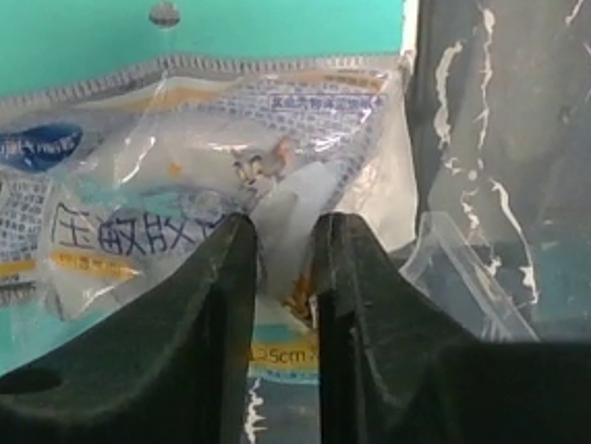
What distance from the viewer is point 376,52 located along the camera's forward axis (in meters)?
0.128

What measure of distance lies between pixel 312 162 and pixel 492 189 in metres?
0.090

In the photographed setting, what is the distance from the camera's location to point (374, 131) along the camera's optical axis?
0.139m

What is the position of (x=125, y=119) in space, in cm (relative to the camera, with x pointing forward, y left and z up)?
(13.3, 2.7, 1.7)

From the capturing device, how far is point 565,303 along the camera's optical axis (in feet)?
0.779

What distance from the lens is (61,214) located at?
144 millimetres

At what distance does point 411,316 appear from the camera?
9.4cm

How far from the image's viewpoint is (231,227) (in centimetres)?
13.3

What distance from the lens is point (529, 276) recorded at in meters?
0.230

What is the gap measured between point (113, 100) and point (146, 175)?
15 mm

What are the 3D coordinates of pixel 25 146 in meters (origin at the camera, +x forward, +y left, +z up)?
(0.132, 0.043, 0.012)

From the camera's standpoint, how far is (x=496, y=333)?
23.8cm

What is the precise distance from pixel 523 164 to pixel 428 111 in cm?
3.2

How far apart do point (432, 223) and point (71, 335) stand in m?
0.101

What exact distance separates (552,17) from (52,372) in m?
0.157

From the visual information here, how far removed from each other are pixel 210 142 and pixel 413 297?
0.051 m

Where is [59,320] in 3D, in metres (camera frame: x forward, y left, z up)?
(0.153, 0.043, -0.018)

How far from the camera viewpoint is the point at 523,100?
202 mm
